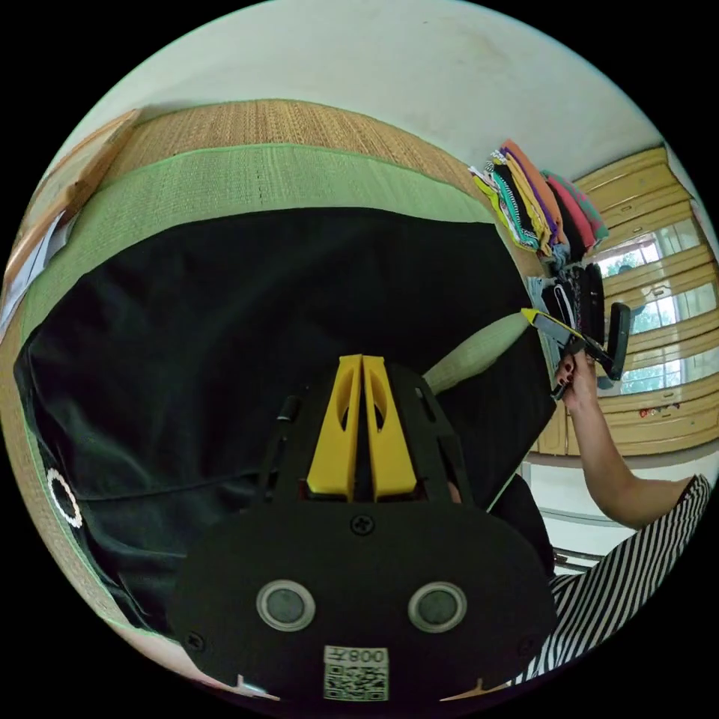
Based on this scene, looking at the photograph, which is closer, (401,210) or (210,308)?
(210,308)

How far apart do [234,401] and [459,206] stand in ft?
2.115

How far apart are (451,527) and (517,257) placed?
2.764 feet

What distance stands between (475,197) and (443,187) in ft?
0.697

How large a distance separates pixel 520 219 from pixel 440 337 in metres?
0.684

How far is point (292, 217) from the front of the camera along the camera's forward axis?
0.216 metres

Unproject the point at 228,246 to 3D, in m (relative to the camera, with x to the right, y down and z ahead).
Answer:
(-0.141, -0.128, 0.177)

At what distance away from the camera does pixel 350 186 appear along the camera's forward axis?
0.888ft

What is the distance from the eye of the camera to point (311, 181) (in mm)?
238

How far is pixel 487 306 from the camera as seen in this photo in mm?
376

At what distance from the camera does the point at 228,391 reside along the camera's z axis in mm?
163

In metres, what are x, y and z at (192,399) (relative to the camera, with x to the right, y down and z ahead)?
(-0.146, 0.028, 0.146)

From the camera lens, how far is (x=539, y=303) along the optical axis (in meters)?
0.498

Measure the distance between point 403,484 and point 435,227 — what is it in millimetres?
447

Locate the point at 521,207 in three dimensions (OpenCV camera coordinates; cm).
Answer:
(55.9, -55.5, 47.6)

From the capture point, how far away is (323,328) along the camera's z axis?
0.707 ft

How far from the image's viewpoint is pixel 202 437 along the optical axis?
5.72 inches

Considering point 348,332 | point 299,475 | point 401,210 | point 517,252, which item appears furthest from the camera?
point 517,252

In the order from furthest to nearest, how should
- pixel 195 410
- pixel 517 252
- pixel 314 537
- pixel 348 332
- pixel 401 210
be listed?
pixel 517 252 → pixel 401 210 → pixel 348 332 → pixel 195 410 → pixel 314 537

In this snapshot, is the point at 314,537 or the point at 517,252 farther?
the point at 517,252

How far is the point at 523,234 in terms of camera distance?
52.7 cm

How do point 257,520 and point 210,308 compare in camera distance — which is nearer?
point 257,520

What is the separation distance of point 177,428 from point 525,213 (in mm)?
992
